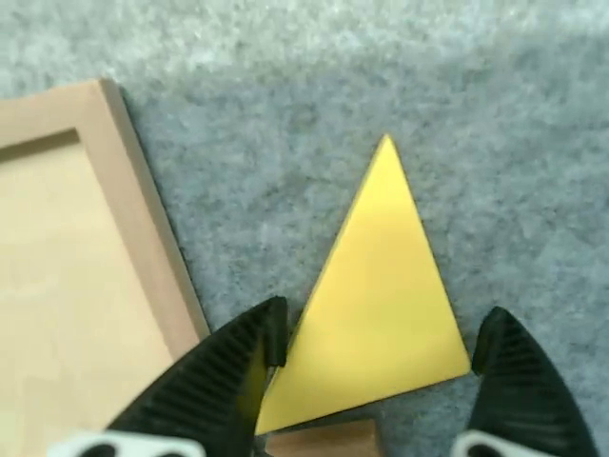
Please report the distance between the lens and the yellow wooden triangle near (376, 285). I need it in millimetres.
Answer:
Roughly 109mm from the viewpoint.
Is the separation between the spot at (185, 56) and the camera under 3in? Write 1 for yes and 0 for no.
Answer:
0
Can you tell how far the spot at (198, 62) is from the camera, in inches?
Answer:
Maybe 4.1in.
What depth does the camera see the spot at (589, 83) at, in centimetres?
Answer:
About 10.3cm from the camera.
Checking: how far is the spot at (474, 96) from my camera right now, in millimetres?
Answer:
Around 105mm.
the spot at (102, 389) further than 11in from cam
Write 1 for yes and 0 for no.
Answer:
0
